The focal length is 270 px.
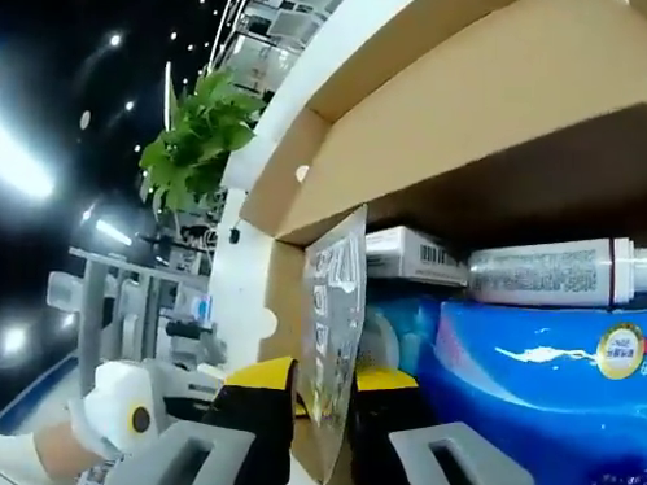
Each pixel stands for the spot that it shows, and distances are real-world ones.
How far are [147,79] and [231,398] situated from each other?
4.65 metres

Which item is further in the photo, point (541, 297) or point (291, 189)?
point (291, 189)

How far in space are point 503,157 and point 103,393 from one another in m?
0.28

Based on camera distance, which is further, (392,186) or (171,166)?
(171,166)

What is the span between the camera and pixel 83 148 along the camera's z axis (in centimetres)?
218.8

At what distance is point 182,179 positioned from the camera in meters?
0.51

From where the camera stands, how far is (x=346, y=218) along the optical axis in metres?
0.14

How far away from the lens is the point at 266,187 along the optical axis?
24.5cm

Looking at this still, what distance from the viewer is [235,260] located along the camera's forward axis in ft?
2.98

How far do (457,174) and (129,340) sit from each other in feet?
9.35

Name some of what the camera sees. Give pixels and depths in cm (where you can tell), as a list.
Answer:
- green plant [193, 143]: 49.3 cm
- pouch [332, 298]
- white bottle [563, 272]
- blue pack [576, 375]
- cardboard wall [498, 91]
- small white carton [414, 254]: 13.5 cm

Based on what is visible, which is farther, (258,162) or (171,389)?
(258,162)

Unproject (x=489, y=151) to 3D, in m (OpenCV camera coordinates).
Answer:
(0.055, -0.029, 0.074)

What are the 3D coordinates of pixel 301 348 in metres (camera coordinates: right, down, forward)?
(-0.018, 0.088, 0.217)

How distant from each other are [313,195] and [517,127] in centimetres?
15.7

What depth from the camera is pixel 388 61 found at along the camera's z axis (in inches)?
7.44

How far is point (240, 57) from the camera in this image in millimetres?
4787

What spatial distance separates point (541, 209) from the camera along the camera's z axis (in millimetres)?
88
